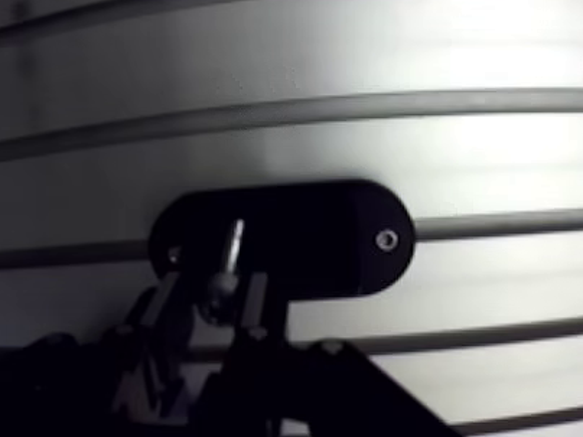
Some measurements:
How far away from the viewer does the point at (227, 310) sit?
(A) 35.8 cm
(B) 17.2 cm
(B) 17.2 cm

Let me know the depth of the point at (572, 230).
(A) 40.6 cm
(B) 21.2 cm
(C) 11.0 cm
(D) 78.0 cm
(B) 21.2 cm

Camera-to-point at (544, 306) range?
(A) 86.6 cm
(B) 43.5 cm
(C) 21.8 cm
(C) 21.8 cm

Give me the depth of the point at (538, 23).
(A) 19.0 cm
(B) 11.4 cm
(A) 19.0 cm

